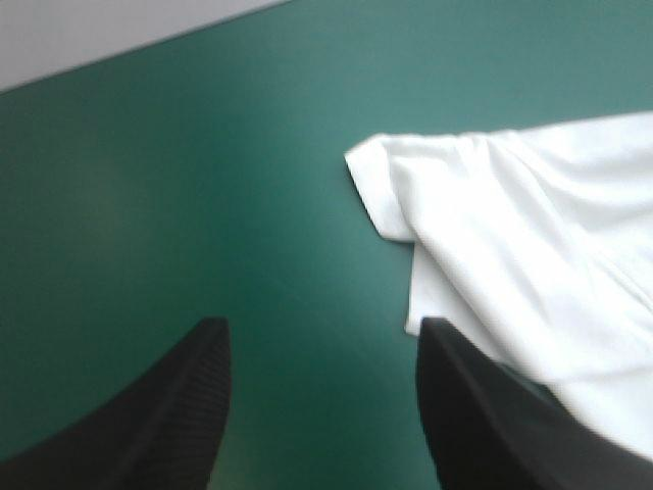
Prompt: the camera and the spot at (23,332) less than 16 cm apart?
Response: No.

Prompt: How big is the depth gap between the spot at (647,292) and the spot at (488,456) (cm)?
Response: 21.9

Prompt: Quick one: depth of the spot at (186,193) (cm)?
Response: 36.6

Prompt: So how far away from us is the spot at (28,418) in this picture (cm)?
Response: 33.3

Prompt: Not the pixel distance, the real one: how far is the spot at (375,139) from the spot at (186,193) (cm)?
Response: 14.1

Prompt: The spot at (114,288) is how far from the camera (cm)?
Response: 35.3

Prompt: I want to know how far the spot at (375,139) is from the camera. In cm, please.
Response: 35.0

